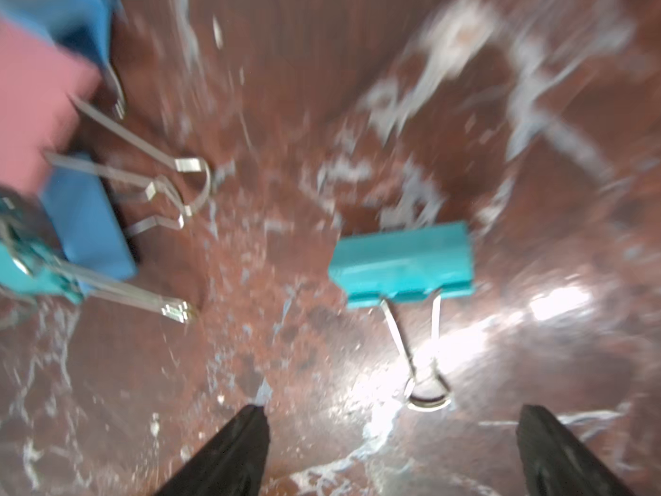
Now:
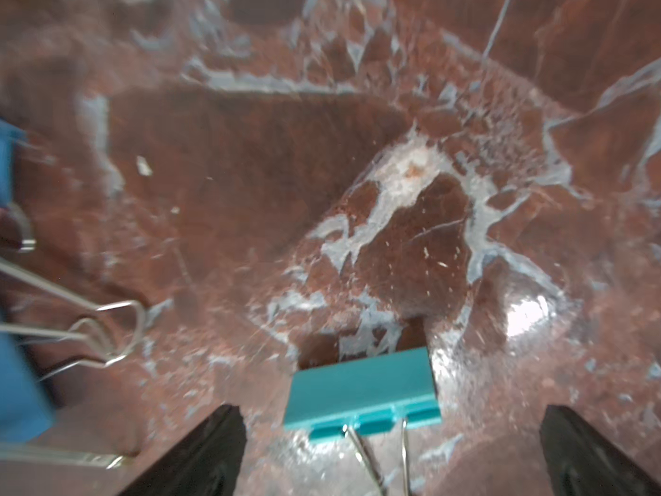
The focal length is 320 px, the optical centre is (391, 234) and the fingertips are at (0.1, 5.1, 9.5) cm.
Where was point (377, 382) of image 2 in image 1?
[414, 253]
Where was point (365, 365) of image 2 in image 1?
[404, 236]
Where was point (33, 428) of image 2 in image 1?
[121, 271]
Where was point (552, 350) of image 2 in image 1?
[591, 234]
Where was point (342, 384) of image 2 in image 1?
[381, 253]
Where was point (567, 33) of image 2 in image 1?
out of view
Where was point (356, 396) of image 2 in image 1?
[394, 265]
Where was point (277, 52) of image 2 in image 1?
out of view
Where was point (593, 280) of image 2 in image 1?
[641, 159]
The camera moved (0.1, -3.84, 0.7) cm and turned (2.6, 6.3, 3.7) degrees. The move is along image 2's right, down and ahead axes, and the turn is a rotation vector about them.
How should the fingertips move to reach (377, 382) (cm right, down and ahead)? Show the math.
Match in image 1: (414, 253)
Lens distortion: small
With the camera's turn undone = (414, 253) rotated by (-2.6, -6.3, -3.7) degrees = (380, 267)
Shift in y = 267 - 382 = -115 px
Pixels from centre = 267 - 234 = 33 px
Depth = (focal length * move down - pixels from centre * move ahead) / shift = (320 * (-3.84) - 33 * 0.7) / (-115) = (-1228.8 - 23.1) / (-115) = -1251.9 / (-115) = 10.9 cm
Right of the camera ~ -0.5 cm
Down from the camera ~ 4.7 cm
Offset = (right, down, depth) - fingertips = (-0.5, 4.7, 10.9) - (0.1, 5.1, 9.5) = (-0.6, -0.4, 1.4) cm
Between the fingers? maybe
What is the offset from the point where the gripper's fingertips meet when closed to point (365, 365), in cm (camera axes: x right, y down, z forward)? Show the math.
Match in image 1: (404, 236)
Lens distortion: small
With the camera's turn undone = (404, 236) rotated by (-2.6, -6.3, -3.7) degrees = (369, 251)
Shift in y = 251 - 365 = -114 px
Pixels from centre = 251 - 234 = 17 px
Depth = (focal length * move down - pixels from centre * move ahead) / shift = (320 * (-3.84) - 17 * 0.7) / (-114) = (-1228.8 - 11.9) / (-114) = -1240.7 / (-114) = 10.9 cm
Right of the camera ~ -0.9 cm
Down from the camera ~ 4.1 cm
Offset = (right, down, depth) - fingertips = (-0.9, 4.1, 10.9) - (0.1, 5.1, 9.5) = (-1.0, -1.0, 1.4) cm
Between the fingers? no
